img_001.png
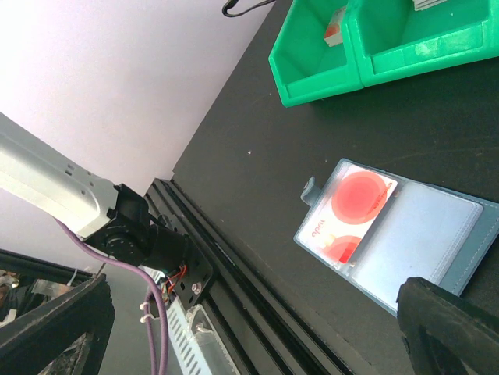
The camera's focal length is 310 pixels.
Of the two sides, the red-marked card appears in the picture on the right.
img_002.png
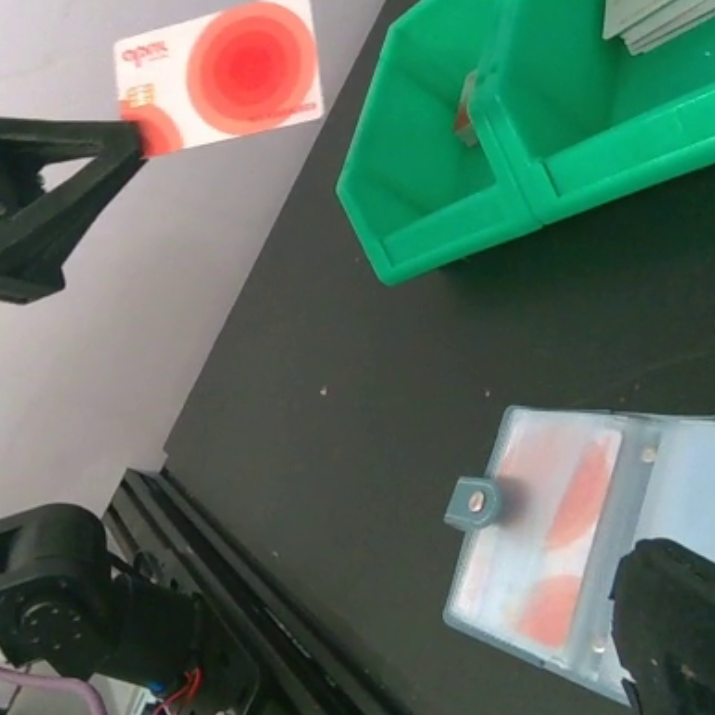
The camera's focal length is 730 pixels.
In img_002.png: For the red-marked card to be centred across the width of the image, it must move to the right.
